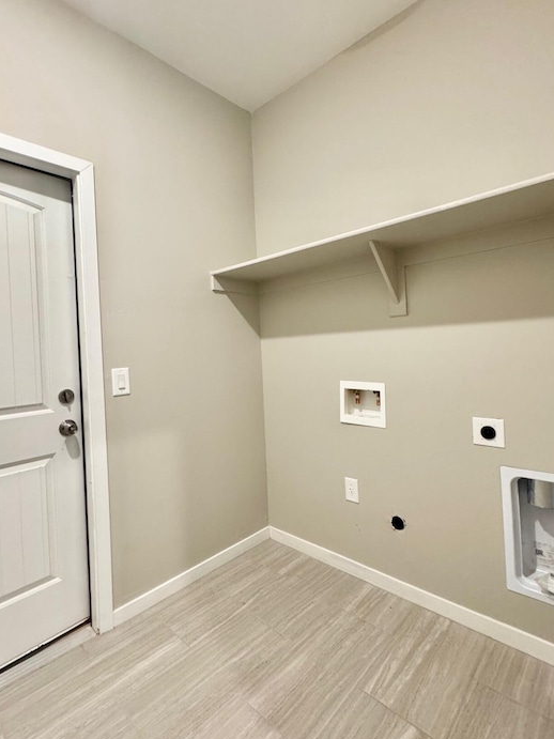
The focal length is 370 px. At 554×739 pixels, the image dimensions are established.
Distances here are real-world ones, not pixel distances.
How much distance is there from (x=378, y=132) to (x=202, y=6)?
0.94 meters

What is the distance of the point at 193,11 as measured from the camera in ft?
5.13

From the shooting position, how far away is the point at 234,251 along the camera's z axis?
7.15 ft

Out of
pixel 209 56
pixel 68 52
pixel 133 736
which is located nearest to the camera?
pixel 133 736

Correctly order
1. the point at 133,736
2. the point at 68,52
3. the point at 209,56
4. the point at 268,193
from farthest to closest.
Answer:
the point at 268,193, the point at 209,56, the point at 68,52, the point at 133,736

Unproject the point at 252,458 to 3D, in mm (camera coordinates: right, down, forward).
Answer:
(-148, 531, 2299)

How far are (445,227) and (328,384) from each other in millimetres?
935

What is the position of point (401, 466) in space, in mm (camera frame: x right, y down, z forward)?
(580, 447, 1776)

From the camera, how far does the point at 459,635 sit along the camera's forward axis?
156cm

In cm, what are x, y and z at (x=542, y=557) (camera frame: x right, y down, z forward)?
(101, 71, 147)

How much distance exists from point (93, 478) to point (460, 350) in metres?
1.63

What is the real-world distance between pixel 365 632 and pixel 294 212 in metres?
2.06

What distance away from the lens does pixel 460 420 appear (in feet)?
5.17

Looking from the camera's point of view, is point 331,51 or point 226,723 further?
point 331,51

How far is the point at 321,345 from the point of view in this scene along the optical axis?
2023mm

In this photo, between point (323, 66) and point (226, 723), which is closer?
point (226, 723)

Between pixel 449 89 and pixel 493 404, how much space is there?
1.30 m

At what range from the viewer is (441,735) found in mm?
1182

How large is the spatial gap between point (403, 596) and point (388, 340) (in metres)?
1.19

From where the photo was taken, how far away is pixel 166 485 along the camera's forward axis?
6.09ft

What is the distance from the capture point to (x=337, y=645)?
1.53 m

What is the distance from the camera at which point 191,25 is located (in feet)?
5.35

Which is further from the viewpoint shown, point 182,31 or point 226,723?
point 182,31
